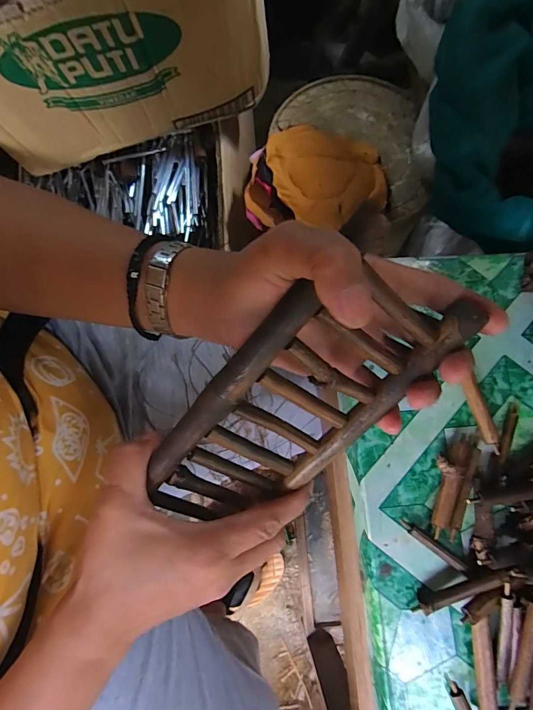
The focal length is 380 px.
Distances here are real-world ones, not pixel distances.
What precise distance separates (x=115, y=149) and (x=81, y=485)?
45.9 cm

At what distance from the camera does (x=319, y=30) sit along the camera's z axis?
90.8 cm

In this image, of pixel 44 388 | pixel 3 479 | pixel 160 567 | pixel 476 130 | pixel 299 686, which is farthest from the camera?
pixel 299 686

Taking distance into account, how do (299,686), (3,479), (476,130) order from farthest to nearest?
(299,686), (476,130), (3,479)

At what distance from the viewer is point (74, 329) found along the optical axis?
36.4cm

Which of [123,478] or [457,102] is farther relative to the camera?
[457,102]

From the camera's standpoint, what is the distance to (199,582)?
20.1 centimetres

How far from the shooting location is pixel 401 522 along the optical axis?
0.275 metres

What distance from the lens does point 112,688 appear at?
0.304 meters

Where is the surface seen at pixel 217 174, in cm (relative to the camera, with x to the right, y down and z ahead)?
(-7.4, -27.2, 58.5)

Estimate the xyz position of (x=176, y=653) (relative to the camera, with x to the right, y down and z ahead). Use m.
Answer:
(-0.085, 0.283, 0.346)

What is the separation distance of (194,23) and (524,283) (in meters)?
0.401

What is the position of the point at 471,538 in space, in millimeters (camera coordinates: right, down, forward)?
(151, 137, 275)

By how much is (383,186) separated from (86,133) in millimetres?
390

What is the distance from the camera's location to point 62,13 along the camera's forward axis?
0.349 meters

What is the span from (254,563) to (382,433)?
0.437 feet

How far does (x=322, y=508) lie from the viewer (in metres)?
0.768

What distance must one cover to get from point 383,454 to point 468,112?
1.011 ft

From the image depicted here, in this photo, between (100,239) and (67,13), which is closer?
(100,239)

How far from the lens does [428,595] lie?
26.2 centimetres

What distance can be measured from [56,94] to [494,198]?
469 millimetres

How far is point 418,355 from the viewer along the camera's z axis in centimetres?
20.5

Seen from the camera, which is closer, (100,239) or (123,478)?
(123,478)
